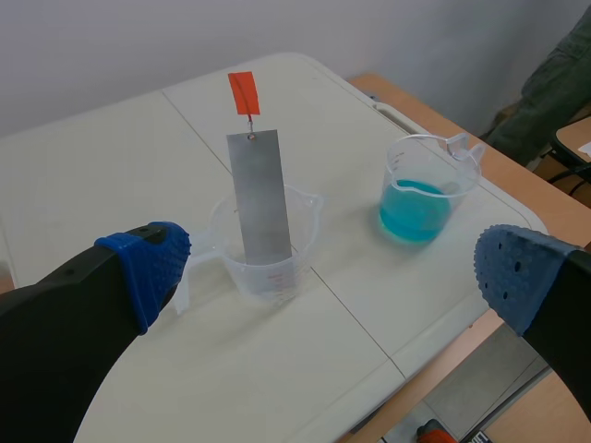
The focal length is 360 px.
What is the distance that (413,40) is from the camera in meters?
1.06

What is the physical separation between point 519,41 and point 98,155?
1.60 meters

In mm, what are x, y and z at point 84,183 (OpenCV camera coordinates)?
(-258, -55, 435)

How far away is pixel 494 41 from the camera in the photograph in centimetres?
131.1

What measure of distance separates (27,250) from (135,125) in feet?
0.72

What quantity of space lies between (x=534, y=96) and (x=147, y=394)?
130.5 cm

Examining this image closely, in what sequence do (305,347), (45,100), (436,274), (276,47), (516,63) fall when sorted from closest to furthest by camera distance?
(305,347) → (436,274) → (45,100) → (276,47) → (516,63)

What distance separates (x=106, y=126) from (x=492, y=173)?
76.2cm

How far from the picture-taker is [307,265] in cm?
37.8

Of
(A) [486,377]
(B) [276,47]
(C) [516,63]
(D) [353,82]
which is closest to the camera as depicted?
(B) [276,47]

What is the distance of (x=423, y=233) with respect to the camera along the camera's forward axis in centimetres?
39.2

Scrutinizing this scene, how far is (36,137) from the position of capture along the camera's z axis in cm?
48.3

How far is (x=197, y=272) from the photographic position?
0.37 meters

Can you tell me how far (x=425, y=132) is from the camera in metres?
0.55

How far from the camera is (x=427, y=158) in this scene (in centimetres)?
41.3

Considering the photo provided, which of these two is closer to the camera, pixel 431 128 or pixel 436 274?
pixel 436 274

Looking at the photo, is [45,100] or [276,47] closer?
[45,100]

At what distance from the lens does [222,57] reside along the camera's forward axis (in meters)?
0.77

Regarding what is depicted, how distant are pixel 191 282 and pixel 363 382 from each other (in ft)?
0.61

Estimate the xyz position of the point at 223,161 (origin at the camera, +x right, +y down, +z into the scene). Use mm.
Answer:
(-96, -86, 468)

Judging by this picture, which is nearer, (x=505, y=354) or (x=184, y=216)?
(x=184, y=216)

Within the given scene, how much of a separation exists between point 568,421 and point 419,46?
1.02m

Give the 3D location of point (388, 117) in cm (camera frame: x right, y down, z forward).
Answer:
(14.6, -18.1, 59.1)
